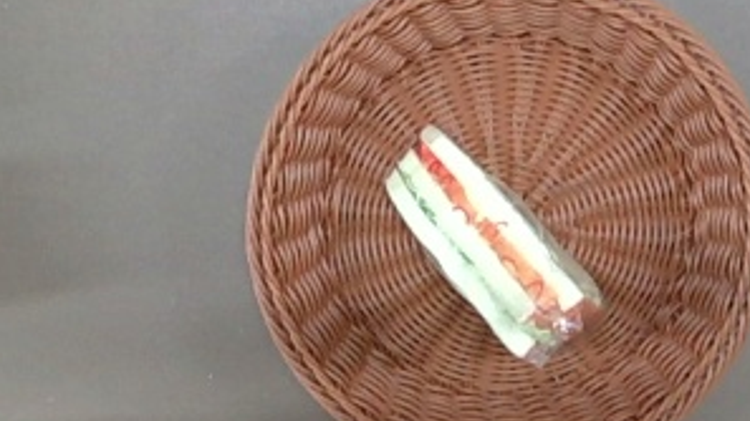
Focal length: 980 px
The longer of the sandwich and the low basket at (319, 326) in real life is the low basket.
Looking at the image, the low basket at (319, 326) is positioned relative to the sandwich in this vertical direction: down.
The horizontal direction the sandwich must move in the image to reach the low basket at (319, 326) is left.
